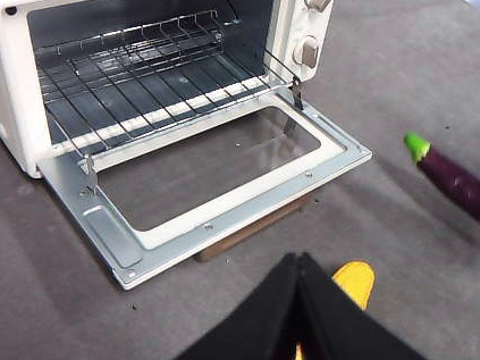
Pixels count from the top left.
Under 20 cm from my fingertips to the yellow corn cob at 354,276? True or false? false
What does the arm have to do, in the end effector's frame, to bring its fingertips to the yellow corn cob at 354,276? right: 4.9 cm, down: 17.5 cm, forward: 28.0 cm
